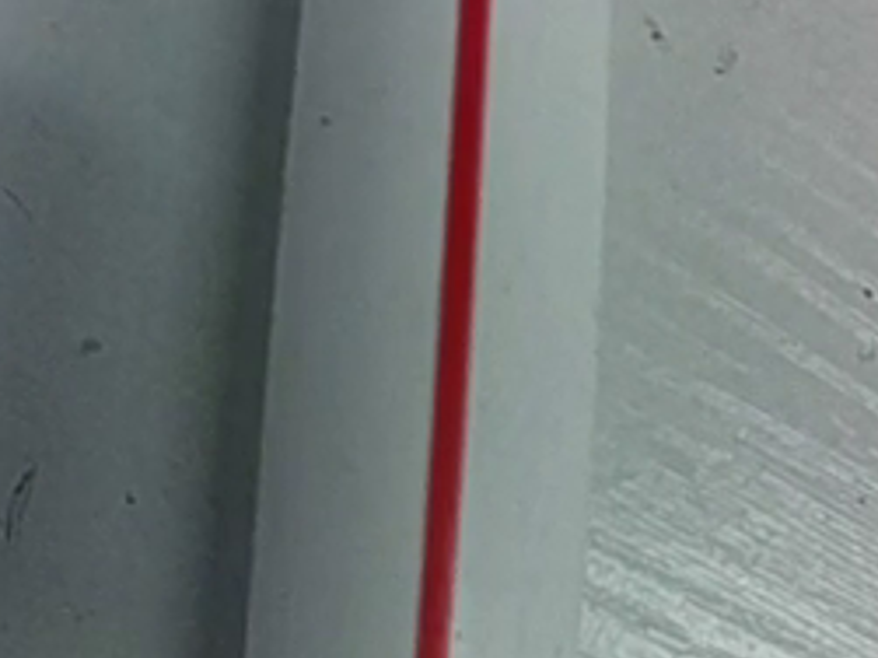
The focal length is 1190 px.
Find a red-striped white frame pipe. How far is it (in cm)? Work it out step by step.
Position in the image: (421, 211)
Endpoints: (271, 339), (596, 362)
Span in pixels = sqrt((596 - 271)**2 + (362 - 339)**2) = 326 px
Real span ~ 2.8 cm
Depth = focal length * real span / span in pixels = 1190 * 2.8 / 326 = 10.2 cm
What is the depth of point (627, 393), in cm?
10.4
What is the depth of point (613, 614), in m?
0.101
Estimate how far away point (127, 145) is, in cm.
10.4
